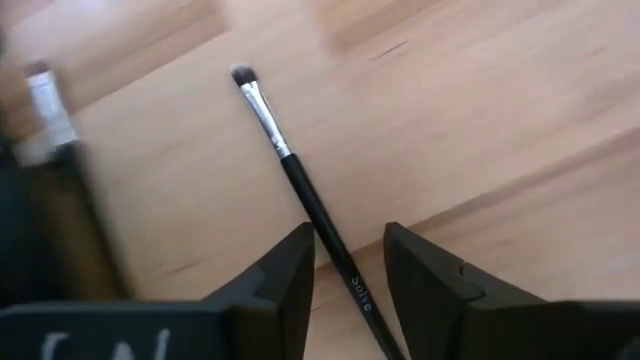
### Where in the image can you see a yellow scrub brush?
I don't see any yellow scrub brush in this image.

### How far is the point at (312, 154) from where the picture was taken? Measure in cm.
11.2 centimetres from the camera.

